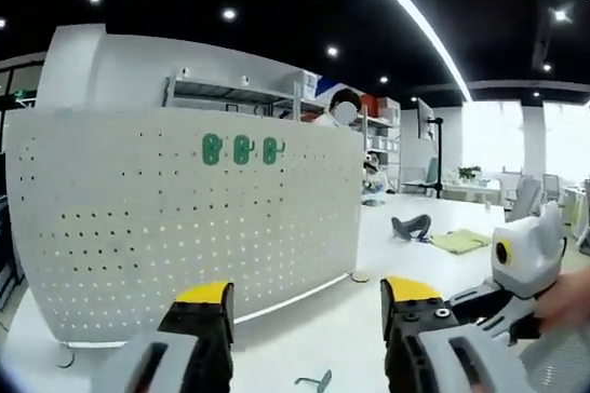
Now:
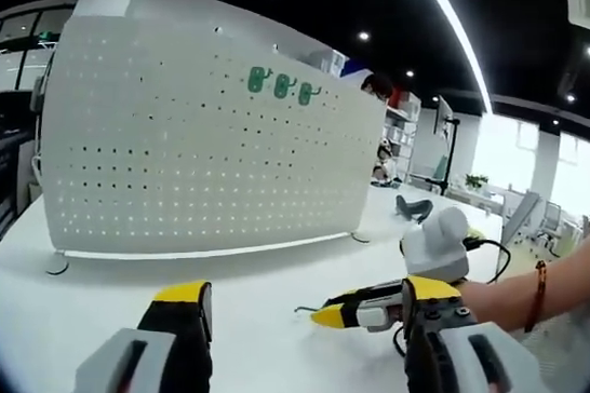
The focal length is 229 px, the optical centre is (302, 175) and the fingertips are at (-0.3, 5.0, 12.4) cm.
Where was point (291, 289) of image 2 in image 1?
[298, 354]
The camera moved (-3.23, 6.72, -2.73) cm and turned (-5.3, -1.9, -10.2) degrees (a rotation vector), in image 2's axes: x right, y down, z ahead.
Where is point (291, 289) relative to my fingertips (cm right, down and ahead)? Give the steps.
In image 1: (298, 354)
Lens distortion: too large to triangulate
Depth by eye ~ 33.4 cm
Right of the camera ~ -1.9 cm
Down from the camera ~ 18.3 cm
Offset = (right, down, depth) - fingertips = (-1.9, 18.3, 33.4) - (-0.3, 5.0, 12.4) = (-1.6, 13.3, 21.0) cm
Between the fingers? no
